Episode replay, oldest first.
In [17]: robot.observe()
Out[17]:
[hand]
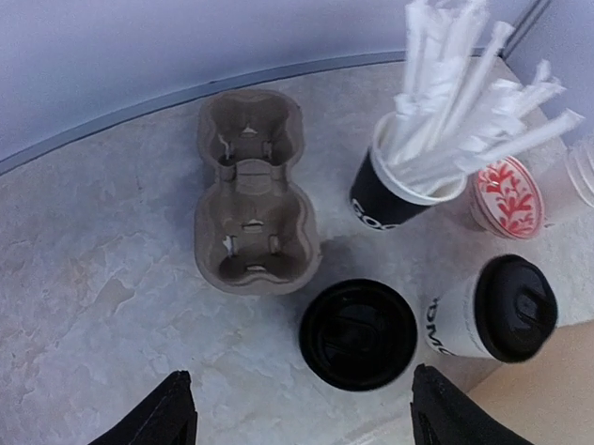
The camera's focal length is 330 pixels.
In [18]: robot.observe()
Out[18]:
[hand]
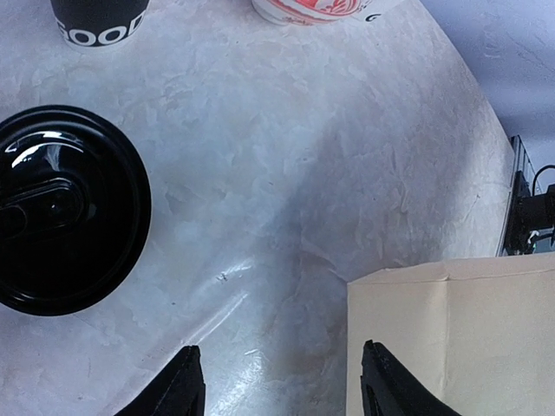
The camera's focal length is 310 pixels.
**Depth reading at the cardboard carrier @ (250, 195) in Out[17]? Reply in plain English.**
The camera is separated from the cardboard carrier @ (250, 195) in Out[17] by 0.297 m.

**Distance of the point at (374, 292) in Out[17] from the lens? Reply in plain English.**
The estimated depth of the point at (374, 292) in Out[17] from the camera is 0.248 m.

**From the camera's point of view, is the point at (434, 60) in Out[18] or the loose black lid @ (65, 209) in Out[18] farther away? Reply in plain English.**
Between the loose black lid @ (65, 209) in Out[18] and the point at (434, 60) in Out[18], the one lying at greater depth is the point at (434, 60) in Out[18].

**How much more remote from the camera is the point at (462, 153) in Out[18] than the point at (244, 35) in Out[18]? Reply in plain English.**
From the viewpoint, the point at (462, 153) in Out[18] is farther than the point at (244, 35) in Out[18] by approximately 0.135 m.

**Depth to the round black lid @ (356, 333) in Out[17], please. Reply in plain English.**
The z-distance from the camera to the round black lid @ (356, 333) in Out[17] is 0.252 m.

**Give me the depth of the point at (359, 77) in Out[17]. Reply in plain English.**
The photo places the point at (359, 77) in Out[17] at a depth of 0.436 m.

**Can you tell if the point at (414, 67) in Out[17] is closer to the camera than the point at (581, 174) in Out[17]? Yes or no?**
yes

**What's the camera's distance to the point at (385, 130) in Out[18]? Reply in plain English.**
The point at (385, 130) in Out[18] sits 0.289 m from the camera.

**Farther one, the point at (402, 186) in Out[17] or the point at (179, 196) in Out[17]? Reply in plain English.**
Comparing the point at (402, 186) in Out[17] with the point at (179, 196) in Out[17], the object at greater depth is the point at (179, 196) in Out[17].

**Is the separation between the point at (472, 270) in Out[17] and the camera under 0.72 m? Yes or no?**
yes

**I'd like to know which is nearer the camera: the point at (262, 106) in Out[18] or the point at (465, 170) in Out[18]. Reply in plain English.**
Of the two, the point at (262, 106) in Out[18] and the point at (465, 170) in Out[18], the one nearest the camera is the point at (262, 106) in Out[18].

